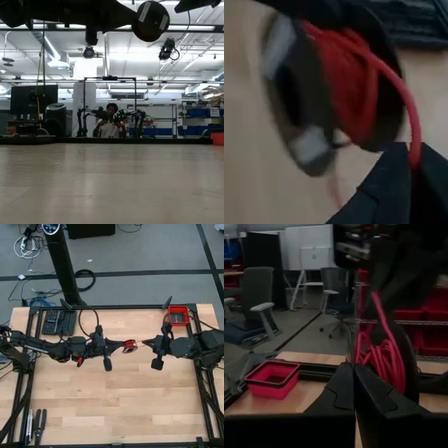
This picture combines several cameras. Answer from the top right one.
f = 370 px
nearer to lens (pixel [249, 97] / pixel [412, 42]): pixel [249, 97]
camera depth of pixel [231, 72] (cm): 48
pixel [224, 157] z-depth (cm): 41
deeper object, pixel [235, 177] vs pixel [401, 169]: pixel [235, 177]
